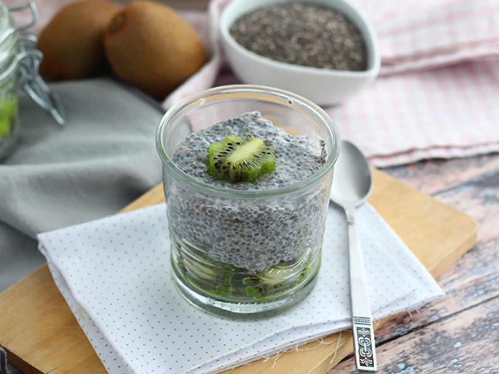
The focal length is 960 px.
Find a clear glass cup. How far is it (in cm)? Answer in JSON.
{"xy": [246, 210], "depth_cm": 42.1}
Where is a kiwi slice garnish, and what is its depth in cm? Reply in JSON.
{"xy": [240, 159], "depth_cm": 42.9}
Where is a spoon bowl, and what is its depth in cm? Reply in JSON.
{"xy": [351, 177], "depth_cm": 55.3}
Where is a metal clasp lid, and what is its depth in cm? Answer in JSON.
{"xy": [37, 80], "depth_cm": 61.6}
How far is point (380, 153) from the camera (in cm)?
61.5
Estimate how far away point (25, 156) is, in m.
0.594
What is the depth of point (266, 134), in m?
0.458
